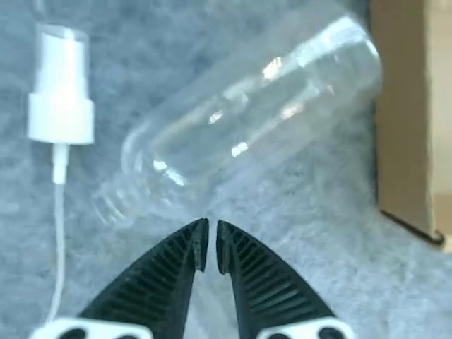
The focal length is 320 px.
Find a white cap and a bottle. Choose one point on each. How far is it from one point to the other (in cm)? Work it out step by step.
White cap: pixel (60, 105), depth ~ 12.7 cm
Bottle: pixel (251, 112), depth ~ 14.3 cm
Offset across the image ~ 7.7 cm
Depth offset = 14.3 - 12.7 = 1.6 cm
Total distance = sqrt(offset across the image**2 + depth offset**2) = sqrt(7.7**2 + 1.6**2) = 7.9 cm
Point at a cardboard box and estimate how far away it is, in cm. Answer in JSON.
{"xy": [412, 30], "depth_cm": 11.2}
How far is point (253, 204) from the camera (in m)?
0.149
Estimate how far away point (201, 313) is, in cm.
15.3
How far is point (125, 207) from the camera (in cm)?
14.3
